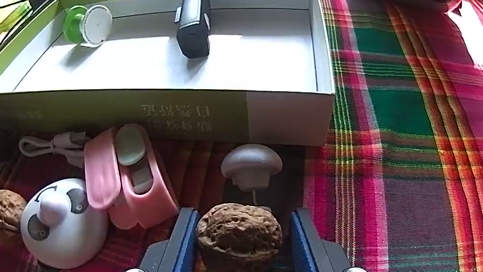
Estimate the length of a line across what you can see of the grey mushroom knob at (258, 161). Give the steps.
True span: about 2.1 cm
Opposite edges: (236, 186), (271, 148)
Span in pixels = sqrt((271 - 236)^2 + (186 - 148)^2) = 52 px
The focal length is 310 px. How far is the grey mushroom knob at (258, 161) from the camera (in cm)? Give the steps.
Distance from the camera = focal length * true span / span in pixels = 310 * 2.1 / 52 = 12.5 cm
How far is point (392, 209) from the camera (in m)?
0.125
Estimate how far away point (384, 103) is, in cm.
16.7
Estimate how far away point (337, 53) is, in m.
0.200
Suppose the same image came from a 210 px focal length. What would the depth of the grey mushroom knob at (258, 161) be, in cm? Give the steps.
Distance from the camera = focal length * true span / span in pixels = 210 * 2.1 / 52 = 8.5 cm
